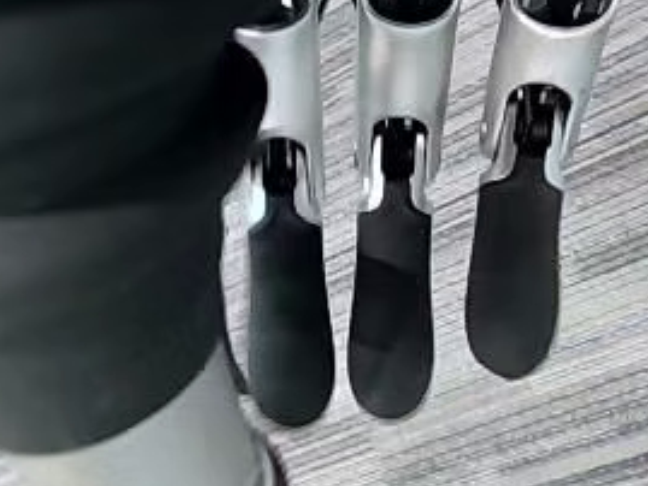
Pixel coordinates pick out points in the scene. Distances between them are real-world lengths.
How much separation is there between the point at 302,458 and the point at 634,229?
0.349 meters

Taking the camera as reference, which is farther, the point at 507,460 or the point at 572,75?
the point at 507,460

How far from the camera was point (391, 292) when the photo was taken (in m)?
0.140

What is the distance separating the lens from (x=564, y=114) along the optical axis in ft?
0.398

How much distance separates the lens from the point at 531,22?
0.371 ft

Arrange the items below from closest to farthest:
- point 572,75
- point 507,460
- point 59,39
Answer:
point 59,39
point 572,75
point 507,460

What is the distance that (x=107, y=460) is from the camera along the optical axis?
2.67 inches

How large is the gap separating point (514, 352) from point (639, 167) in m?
0.491

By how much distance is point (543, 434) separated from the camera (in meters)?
0.577

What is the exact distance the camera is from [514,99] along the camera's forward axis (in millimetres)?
121

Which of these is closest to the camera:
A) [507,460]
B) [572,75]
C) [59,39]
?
[59,39]

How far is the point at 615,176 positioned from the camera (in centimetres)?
56.9

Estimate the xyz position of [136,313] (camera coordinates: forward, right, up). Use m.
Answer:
(0.063, -0.016, -0.006)

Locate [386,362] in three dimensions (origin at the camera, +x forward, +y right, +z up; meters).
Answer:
(0.138, 0.012, -0.022)

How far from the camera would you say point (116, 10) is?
50 mm

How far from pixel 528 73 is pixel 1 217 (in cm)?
9.0

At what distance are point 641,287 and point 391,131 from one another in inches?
18.88

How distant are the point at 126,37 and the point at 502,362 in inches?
3.78

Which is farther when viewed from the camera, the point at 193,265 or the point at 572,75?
the point at 572,75

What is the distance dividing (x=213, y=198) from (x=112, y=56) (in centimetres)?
1.8

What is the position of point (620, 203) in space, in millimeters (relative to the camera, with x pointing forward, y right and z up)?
(566, 234, 31)

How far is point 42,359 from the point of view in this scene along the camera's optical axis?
0.060 m
